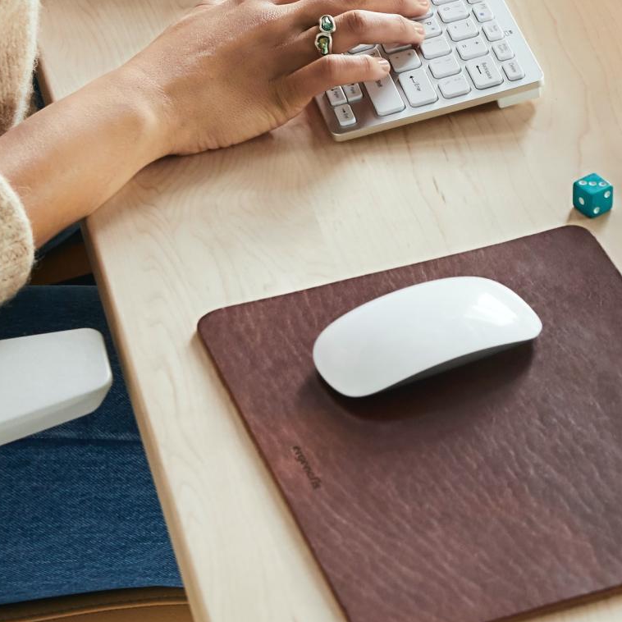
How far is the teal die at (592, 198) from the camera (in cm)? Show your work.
Edge pixels: (592, 173), (592, 218)
Physical size ~ 2.5 cm
Apparent size = 218 - 173 = 45 px
Focal length ~ 2890 px
Depth = focal length * physical size / apparent size = 2890 * 2.5 / 45 = 160.6 cm
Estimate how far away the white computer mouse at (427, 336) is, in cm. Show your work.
Edge pixels: (316, 371), (524, 299)
Physical size ~ 11.3 cm
Apparent size = sqrt((524 - 316)**2 + (371 - 299)**2) = 220 px
Depth = focal length * physical size / apparent size = 2890 * 11.3 / 220 = 148.4 cm
